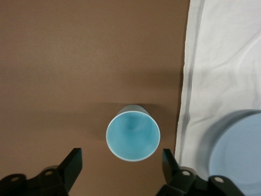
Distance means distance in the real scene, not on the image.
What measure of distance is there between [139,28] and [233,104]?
0.741ft

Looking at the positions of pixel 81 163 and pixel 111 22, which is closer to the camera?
pixel 81 163

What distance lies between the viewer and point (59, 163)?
0.318 meters

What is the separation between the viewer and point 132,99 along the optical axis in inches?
11.63

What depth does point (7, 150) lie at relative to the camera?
1.020ft

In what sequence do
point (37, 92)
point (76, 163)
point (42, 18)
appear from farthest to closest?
point (37, 92)
point (42, 18)
point (76, 163)

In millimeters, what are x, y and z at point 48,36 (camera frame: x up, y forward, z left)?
(109, 272, 144)

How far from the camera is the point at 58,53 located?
0.277 meters

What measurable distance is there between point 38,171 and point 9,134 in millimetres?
94

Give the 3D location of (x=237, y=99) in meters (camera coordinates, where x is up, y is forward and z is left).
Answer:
(0.001, 0.296, -0.200)

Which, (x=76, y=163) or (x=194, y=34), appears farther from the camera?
(x=194, y=34)

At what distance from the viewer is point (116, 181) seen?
1.075ft

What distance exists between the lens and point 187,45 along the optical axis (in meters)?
0.277

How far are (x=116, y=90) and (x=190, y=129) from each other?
6.40 inches

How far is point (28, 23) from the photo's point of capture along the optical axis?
267mm

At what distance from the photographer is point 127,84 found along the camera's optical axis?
28.9cm

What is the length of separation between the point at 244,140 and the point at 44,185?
34.7 cm
